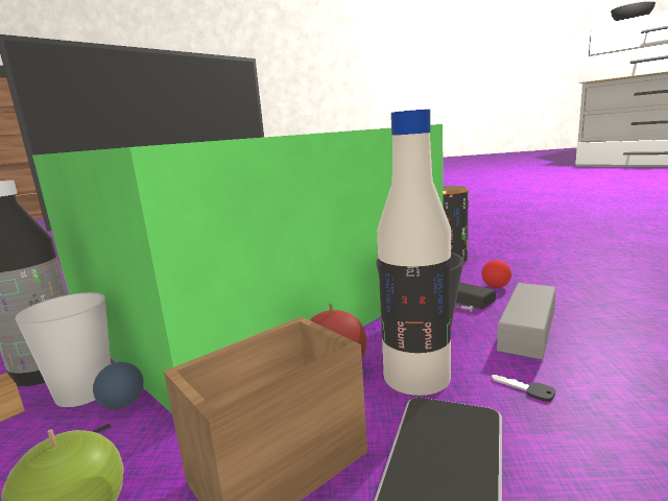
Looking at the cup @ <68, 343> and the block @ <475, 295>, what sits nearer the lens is the cup.
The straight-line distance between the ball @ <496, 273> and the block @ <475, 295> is 6.2 cm.
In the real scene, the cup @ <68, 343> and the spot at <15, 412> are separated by 8.5 cm, point to point.
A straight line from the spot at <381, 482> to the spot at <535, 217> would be 85.0 cm long.
